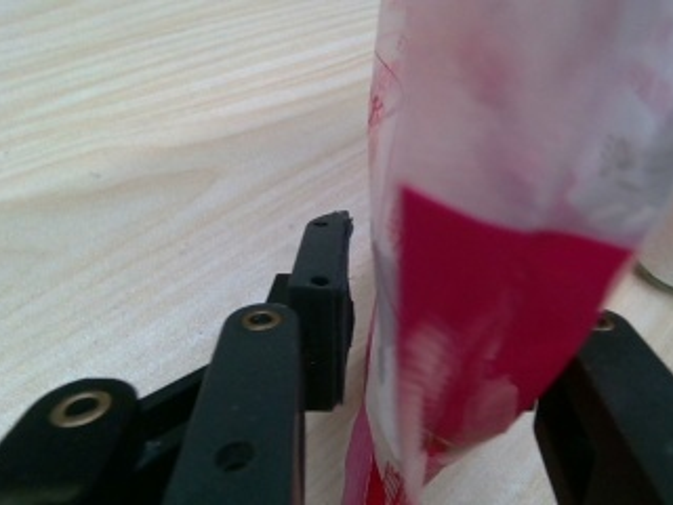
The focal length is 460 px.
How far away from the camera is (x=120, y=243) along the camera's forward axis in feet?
0.447

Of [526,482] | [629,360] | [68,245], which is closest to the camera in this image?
[629,360]

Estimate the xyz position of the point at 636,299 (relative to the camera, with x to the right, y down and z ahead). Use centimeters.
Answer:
(10.6, 1.7, 15.3)

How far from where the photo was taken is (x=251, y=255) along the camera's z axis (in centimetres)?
14.1

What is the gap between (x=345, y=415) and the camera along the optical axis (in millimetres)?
114

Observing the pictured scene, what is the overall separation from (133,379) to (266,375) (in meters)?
0.068

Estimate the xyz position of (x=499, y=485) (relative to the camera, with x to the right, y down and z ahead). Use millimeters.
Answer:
(41, 58, 111)

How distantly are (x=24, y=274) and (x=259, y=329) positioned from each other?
0.292 ft

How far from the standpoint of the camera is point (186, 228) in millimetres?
143

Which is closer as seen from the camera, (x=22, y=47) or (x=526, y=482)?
(x=526, y=482)

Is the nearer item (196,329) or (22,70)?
(196,329)

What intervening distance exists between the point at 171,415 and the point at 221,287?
0.070m

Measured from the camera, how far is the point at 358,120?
186 millimetres

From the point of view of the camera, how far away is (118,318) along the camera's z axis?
123mm

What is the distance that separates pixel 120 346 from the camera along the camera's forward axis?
11.9cm

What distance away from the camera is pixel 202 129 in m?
0.169

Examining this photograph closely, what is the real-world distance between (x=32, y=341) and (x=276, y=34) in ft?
0.536

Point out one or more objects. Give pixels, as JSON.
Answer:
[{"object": "bag", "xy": [493, 211]}]
